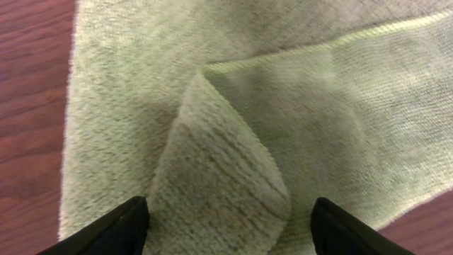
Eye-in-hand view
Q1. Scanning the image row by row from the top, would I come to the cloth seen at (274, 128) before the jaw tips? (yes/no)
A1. Yes.

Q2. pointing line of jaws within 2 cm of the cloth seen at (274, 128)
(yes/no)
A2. No

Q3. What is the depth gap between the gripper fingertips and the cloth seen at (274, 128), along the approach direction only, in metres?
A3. Around 0.033 m forward.

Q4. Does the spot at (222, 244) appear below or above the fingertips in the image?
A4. The spot at (222, 244) appears below the fingertips in the image.

